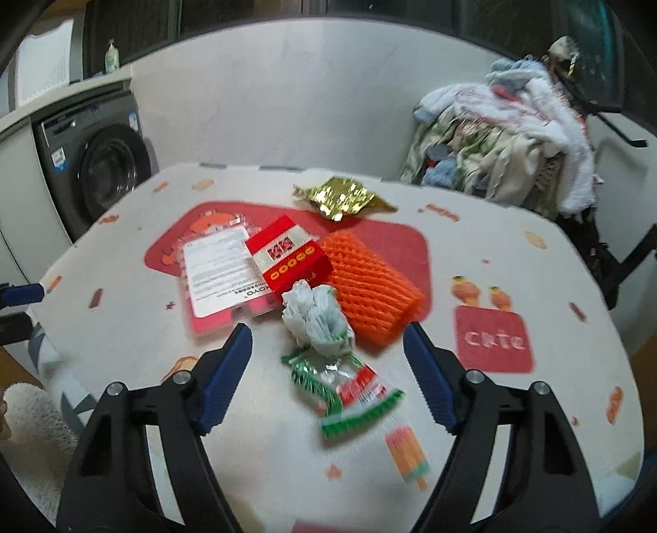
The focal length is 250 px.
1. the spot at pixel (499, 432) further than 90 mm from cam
Yes
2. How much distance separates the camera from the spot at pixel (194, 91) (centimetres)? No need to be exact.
~84 cm
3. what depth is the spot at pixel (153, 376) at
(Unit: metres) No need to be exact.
~0.17 m
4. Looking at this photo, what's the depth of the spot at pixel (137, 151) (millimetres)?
~874 mm
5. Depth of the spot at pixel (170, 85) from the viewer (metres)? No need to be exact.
~0.80 m
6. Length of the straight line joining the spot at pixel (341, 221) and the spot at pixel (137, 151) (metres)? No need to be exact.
~1.18 m
